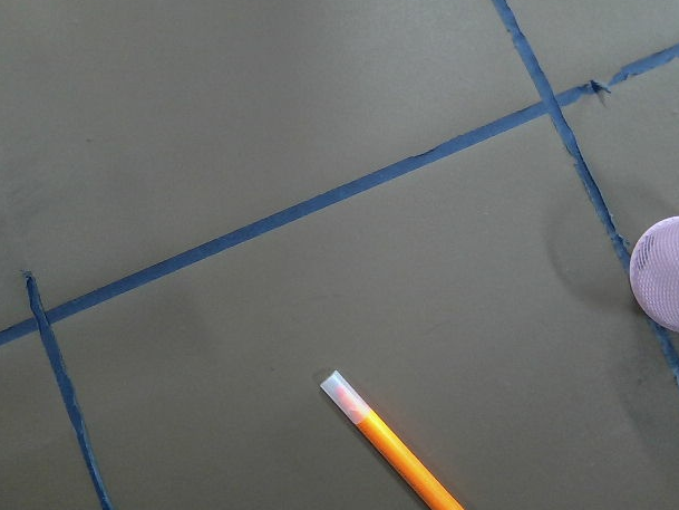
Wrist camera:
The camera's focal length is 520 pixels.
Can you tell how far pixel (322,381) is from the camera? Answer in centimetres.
36.5
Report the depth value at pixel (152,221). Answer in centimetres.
37.8
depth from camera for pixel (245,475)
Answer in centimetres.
35.9
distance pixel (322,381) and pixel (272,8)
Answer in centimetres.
28.0
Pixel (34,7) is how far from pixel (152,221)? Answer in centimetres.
19.5
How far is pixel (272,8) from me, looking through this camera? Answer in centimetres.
39.4
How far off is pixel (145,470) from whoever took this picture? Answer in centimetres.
36.0
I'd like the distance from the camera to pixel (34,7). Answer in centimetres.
39.6
